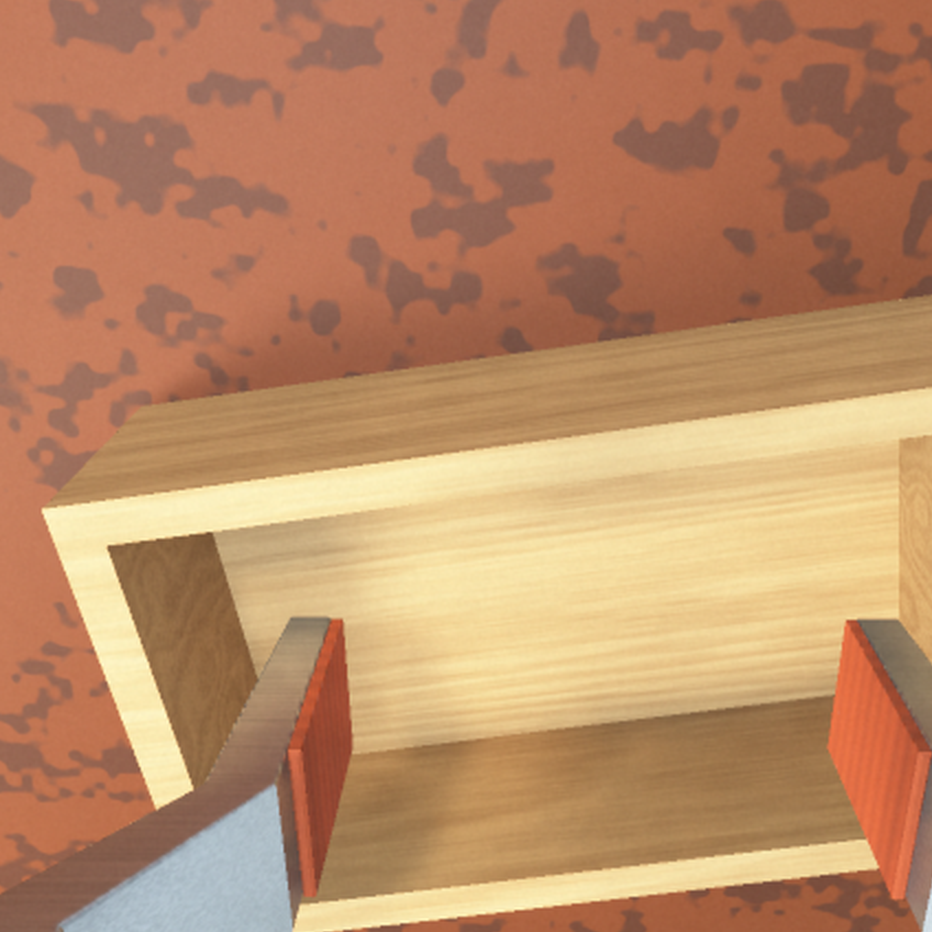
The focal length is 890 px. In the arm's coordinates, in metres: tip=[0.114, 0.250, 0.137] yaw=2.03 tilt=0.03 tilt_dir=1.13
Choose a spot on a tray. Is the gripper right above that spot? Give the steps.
Tray: at (579, 609)
Going straight down, the gripper lands at: (572, 528)
Offset right in the picture ~ 0.001 m
Offset up in the picture ~ -0.017 m
Picture right, in the arm's axes = (cos(yaw), sin(yaw)) = (cos(2.03), sin(2.03)) = (-0.443, 0.896)
Picture up, in the arm's axes = (-sin(yaw), cos(yaw)) = (-0.896, -0.443)
Move = offset right * picture right + offset up * picture up = 0.001 * (-0.443, 0.896) + (-0.017) * (-0.896, -0.443) = (0.015, 0.008) m
Goal = tip + move = (0.114, 0.250) + (0.015, 0.008) = (0.129, 0.258) m
Distance to move = sqrt(0.015**2 + 0.008**2) = 0.017 m
Lined up (within 0.02 m)? 0.017 < 0.02, so yes
